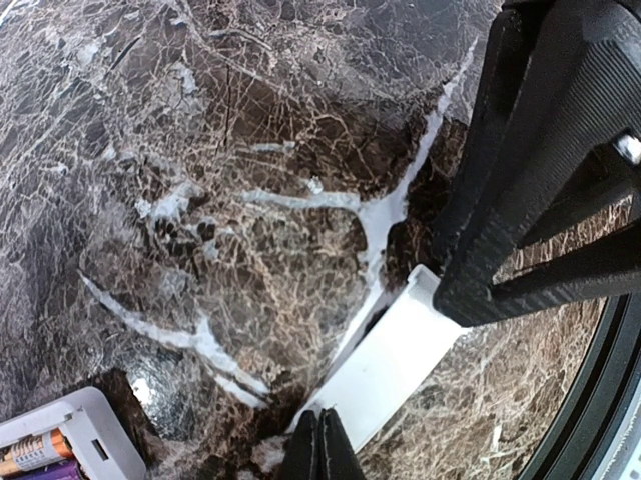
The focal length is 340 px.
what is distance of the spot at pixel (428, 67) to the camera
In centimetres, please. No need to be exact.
~12 centimetres
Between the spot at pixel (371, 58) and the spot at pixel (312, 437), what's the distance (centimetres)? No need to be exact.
~13 centimetres
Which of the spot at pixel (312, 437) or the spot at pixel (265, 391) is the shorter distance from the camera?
the spot at pixel (312, 437)
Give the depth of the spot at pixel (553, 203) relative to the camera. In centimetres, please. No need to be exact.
~9 centimetres
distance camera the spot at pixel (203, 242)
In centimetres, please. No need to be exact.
~10 centimetres
